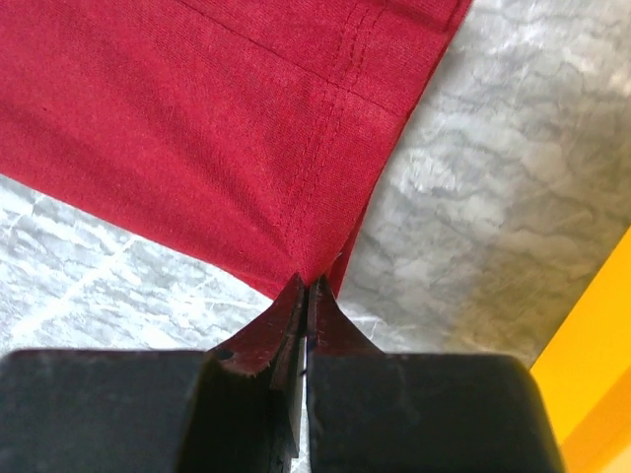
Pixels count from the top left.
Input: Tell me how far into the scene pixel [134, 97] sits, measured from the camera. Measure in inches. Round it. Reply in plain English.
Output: Looks like 5 in.
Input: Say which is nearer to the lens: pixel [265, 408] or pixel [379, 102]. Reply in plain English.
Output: Pixel [265, 408] sits closer.
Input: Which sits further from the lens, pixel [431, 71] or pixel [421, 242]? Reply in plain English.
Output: Pixel [421, 242] sits farther back.
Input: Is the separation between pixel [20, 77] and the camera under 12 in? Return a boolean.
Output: True
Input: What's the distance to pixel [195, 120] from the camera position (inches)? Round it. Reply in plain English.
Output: Roughly 5 in.
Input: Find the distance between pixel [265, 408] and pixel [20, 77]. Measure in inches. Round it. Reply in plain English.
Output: About 6 in.
